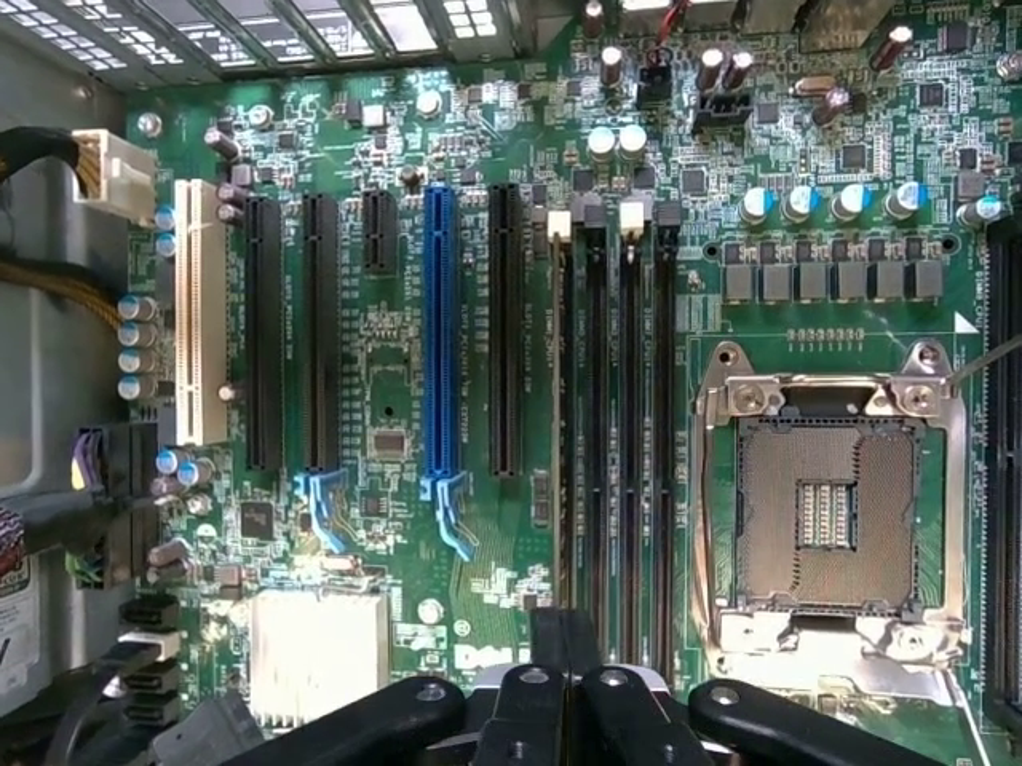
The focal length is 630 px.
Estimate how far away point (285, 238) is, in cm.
21.2
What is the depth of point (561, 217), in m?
0.180
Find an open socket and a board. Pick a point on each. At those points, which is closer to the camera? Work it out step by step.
Open socket: pixel (831, 511), depth ≈ 18.7 cm
Board: pixel (384, 367), depth ≈ 20.8 cm
Compare the depths: 18.7 < 20.8
Closer to the camera: open socket
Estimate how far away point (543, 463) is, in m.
0.201
